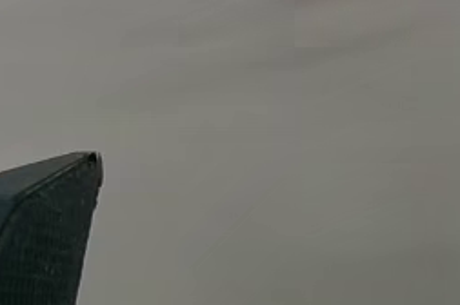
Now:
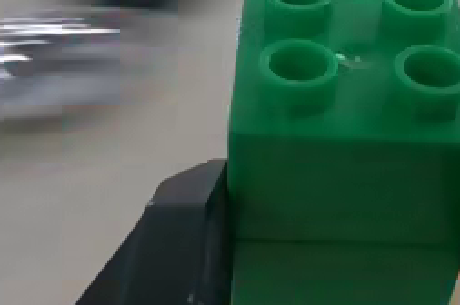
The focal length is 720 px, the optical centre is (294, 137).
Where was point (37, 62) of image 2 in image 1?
out of view
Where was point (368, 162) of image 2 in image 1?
moved
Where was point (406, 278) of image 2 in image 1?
on the gripper
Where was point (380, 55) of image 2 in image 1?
moved
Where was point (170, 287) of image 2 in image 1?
on the gripper
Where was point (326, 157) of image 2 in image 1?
moved
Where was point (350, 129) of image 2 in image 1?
moved
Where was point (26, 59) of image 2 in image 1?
out of view
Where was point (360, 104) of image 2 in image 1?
moved
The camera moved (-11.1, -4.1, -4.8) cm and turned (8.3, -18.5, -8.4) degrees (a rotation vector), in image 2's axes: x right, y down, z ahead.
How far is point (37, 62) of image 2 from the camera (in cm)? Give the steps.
In image 1: out of view, so can't triangulate
Depth by eye ~ 43.6 cm
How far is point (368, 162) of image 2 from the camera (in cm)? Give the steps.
In image 1: it moved, so can't triangulate
Depth by eye ~ 8.5 cm
